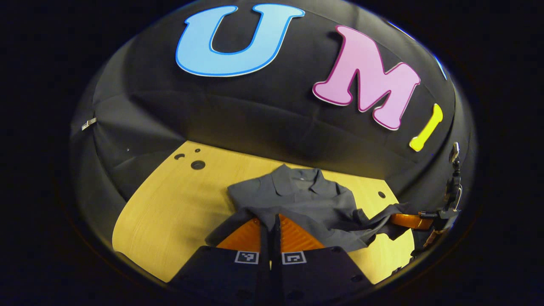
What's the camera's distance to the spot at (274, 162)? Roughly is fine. Approximately 0.53 m.
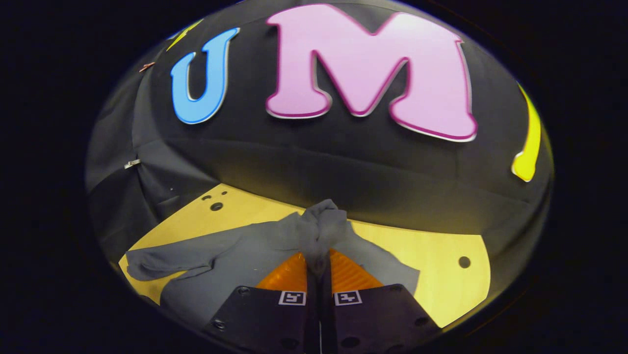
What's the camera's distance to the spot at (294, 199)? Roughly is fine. Approximately 0.47 m.
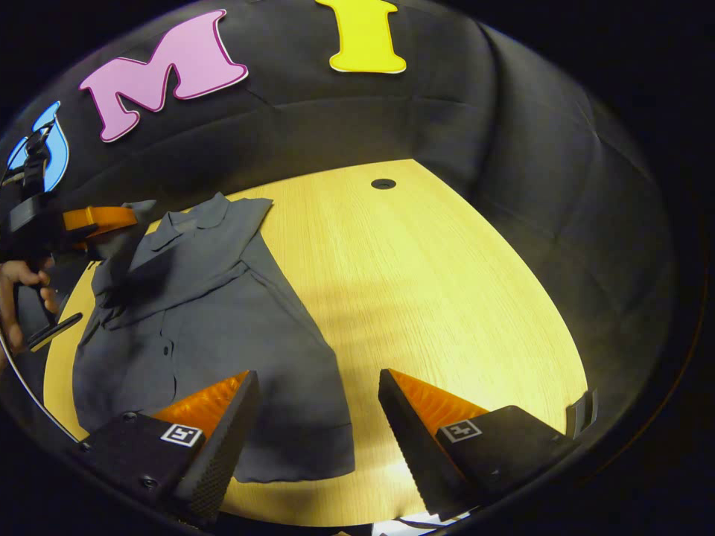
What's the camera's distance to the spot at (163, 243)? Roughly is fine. Approximately 0.41 m.
